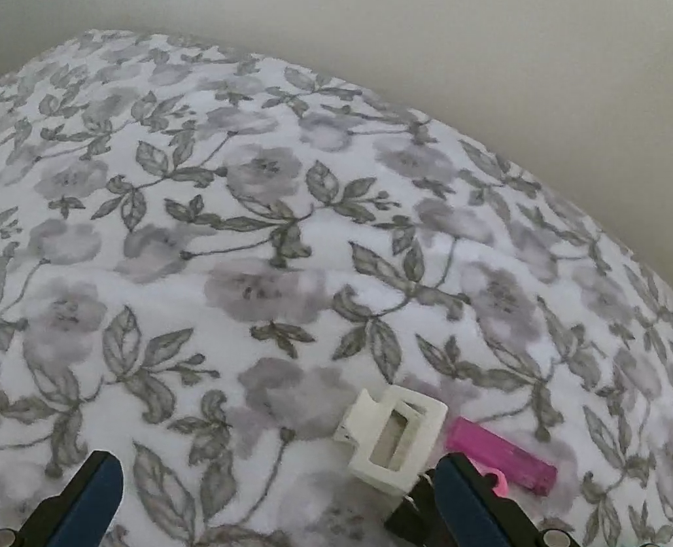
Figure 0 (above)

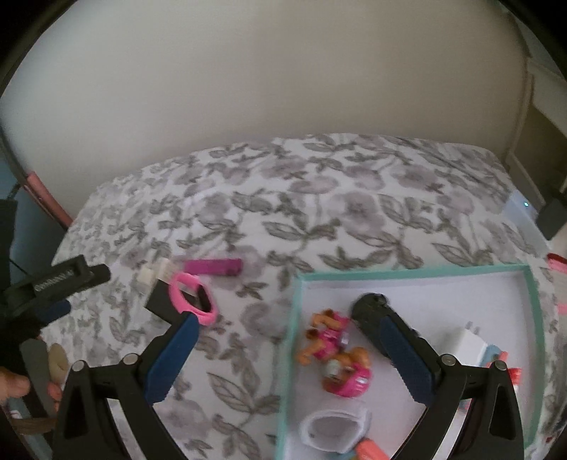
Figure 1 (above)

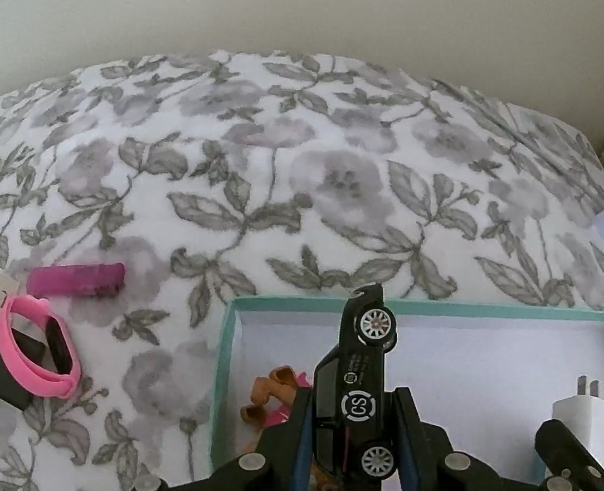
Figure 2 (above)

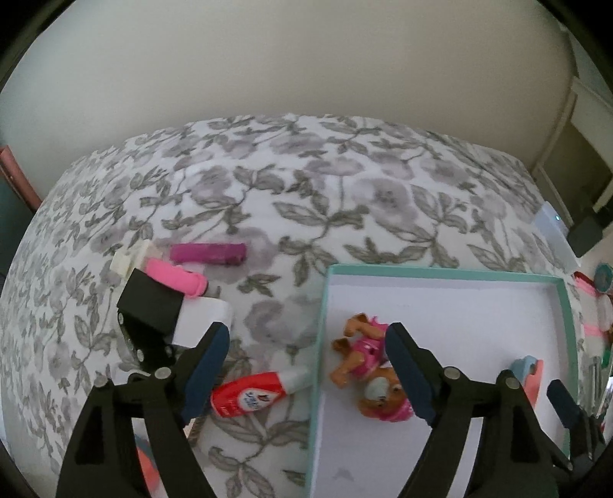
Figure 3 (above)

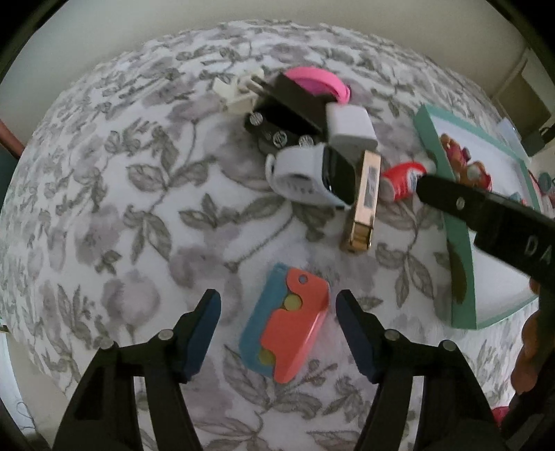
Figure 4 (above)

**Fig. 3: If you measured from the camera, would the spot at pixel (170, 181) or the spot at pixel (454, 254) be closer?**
The nearer one is the spot at pixel (454, 254).

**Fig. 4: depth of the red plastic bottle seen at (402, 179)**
The camera is 0.142 metres from the red plastic bottle seen at (402, 179).

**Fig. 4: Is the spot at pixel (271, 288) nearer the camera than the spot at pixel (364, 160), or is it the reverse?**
I'd say the spot at pixel (271, 288).

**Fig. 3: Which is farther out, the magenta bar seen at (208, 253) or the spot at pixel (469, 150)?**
The spot at pixel (469, 150) is the more distant one.

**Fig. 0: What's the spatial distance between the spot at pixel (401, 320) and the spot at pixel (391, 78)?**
Looks like 0.316 metres.

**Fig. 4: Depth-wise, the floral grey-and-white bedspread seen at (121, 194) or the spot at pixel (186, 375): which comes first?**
It's the spot at pixel (186, 375).

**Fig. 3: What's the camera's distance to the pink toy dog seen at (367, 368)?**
It's about 0.138 metres away.

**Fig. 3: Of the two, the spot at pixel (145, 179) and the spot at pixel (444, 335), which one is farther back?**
Farther: the spot at pixel (145, 179)

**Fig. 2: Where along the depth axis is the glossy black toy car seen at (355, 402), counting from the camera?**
I'd estimate 0.096 metres.

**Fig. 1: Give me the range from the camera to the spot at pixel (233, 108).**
0.396 metres or so.

